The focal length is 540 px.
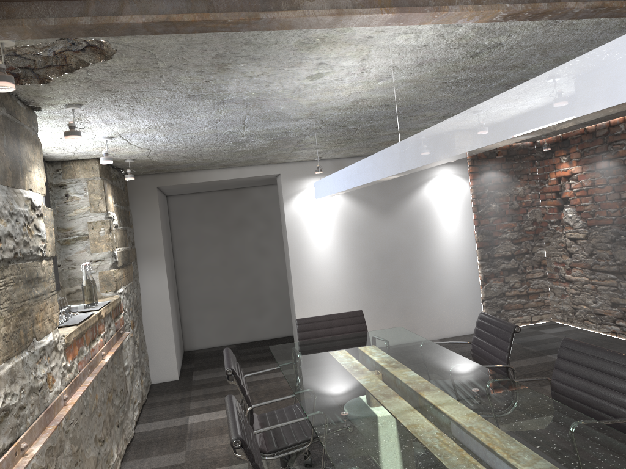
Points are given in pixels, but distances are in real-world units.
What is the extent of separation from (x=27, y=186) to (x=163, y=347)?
356 centimetres

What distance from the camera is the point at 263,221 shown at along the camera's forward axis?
23.5ft

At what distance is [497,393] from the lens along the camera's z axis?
220 cm

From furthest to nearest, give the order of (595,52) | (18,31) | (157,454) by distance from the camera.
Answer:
(157,454) → (18,31) → (595,52)

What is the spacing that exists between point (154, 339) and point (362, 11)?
471cm

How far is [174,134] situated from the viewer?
3.54m

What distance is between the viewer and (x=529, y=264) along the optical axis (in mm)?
5252

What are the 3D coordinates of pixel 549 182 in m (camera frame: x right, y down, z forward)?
(2.10, -0.46, 4.81)

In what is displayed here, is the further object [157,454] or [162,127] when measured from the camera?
[157,454]

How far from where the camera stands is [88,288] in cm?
354

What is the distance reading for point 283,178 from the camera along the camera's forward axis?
5831 millimetres

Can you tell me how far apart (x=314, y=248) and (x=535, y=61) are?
356 cm

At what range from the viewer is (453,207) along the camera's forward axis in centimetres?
621

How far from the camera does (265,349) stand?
6.59m

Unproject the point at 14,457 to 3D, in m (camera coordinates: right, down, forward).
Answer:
(-0.98, 0.73, 1.78)

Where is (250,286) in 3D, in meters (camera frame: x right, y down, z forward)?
(-0.82, 0.69, 7.13)

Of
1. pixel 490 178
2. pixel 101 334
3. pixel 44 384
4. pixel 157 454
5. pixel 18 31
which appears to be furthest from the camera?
pixel 490 178

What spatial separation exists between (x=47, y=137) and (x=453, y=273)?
4484 millimetres

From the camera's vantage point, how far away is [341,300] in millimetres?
5959

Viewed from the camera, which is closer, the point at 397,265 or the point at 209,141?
the point at 209,141

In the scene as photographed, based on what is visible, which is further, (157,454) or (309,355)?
(157,454)

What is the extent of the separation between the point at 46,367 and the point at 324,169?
13.3ft

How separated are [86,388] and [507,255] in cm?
435
